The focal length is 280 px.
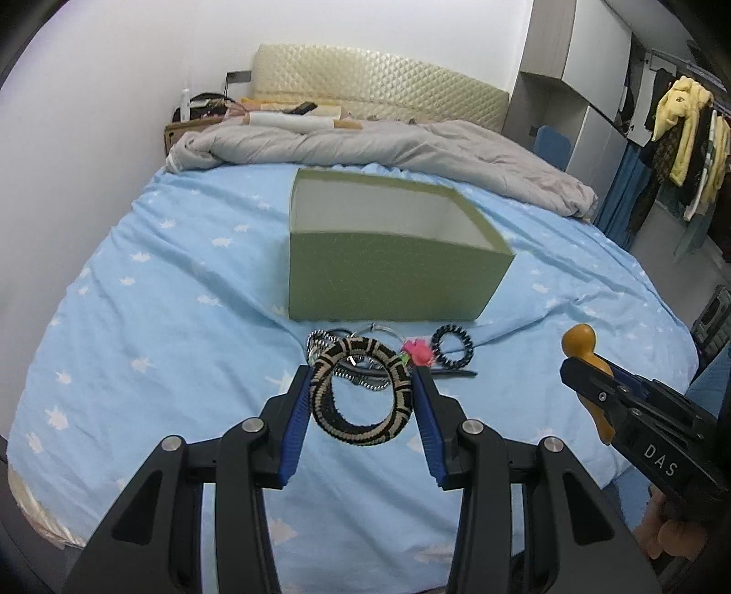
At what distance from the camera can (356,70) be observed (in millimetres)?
1282

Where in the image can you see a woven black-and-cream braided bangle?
[360, 395]

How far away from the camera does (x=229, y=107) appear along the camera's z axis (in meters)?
1.068

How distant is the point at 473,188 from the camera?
29.75 inches

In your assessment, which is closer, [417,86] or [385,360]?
[385,360]

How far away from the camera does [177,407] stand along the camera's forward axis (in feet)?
0.631

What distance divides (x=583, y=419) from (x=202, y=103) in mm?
2022

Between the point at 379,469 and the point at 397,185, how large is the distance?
0.354 meters

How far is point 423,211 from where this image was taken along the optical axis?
41.4 centimetres

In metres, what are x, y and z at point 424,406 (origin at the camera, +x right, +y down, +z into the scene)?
(0.022, 0.038, 0.094)

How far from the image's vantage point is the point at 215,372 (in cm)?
22.8

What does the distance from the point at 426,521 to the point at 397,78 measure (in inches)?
77.14

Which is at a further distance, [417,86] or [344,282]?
[417,86]

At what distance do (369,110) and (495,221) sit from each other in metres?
1.349

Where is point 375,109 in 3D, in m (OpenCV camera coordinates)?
(0.086, -1.202, 1.474)

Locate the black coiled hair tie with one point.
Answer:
(452,343)

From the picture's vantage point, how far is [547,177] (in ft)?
2.850

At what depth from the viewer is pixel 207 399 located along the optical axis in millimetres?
206

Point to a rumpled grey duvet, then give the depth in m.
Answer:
[378, 146], 0.698 m

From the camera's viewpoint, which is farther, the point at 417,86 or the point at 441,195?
the point at 417,86
